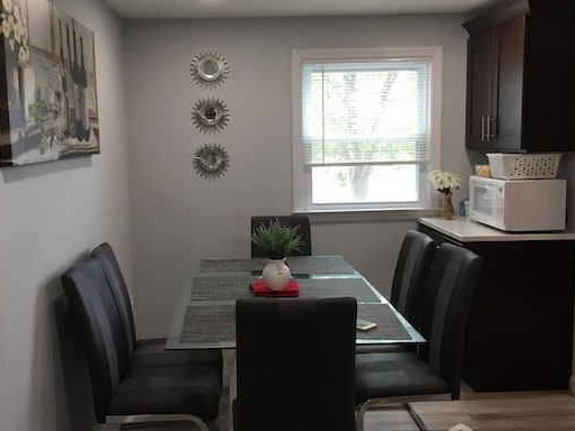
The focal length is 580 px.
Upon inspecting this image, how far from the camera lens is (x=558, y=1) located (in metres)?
3.31

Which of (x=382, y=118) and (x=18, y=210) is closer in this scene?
(x=18, y=210)

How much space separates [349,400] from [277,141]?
2421mm

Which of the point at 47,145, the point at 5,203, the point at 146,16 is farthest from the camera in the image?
the point at 146,16

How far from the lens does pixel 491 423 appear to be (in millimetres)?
3204

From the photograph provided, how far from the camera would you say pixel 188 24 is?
399cm

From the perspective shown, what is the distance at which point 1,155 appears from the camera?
180 centimetres

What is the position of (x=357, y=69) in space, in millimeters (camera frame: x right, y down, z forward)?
(502, -1052, 4153)

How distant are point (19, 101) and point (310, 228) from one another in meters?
2.49

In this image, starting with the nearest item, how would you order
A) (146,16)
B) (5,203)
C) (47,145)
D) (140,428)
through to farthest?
(5,203), (47,145), (140,428), (146,16)

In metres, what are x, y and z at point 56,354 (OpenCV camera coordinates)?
(-0.96, 0.58, 2.38)

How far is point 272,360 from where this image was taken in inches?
77.5

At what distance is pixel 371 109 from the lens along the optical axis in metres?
4.20

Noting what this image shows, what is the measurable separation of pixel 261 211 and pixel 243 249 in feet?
1.02

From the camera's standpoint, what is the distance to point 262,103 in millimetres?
4112

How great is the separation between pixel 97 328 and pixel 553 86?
2.81 meters

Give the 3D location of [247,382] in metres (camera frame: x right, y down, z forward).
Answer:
(-0.14, 0.58, 2.00)

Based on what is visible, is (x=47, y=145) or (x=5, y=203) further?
(x=47, y=145)

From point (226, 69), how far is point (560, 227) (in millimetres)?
2396

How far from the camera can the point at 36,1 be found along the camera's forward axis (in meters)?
2.09

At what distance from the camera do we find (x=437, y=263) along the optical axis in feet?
9.34

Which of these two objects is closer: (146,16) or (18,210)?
(18,210)

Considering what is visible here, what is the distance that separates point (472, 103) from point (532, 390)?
1923mm
